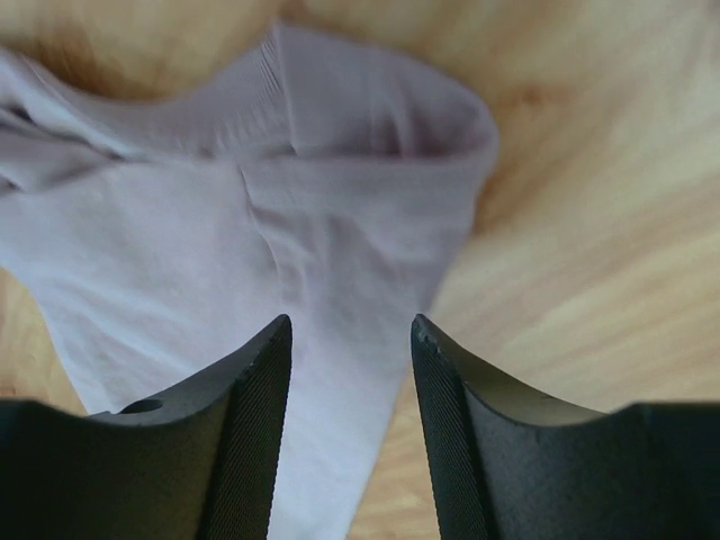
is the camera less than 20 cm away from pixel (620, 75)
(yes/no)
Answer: Yes
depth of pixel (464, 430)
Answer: 7.9 cm
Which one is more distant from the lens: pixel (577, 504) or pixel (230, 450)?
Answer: Pixel (230, 450)
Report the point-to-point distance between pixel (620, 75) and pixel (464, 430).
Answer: 9.2 cm
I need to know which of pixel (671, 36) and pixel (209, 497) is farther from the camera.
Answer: Pixel (671, 36)
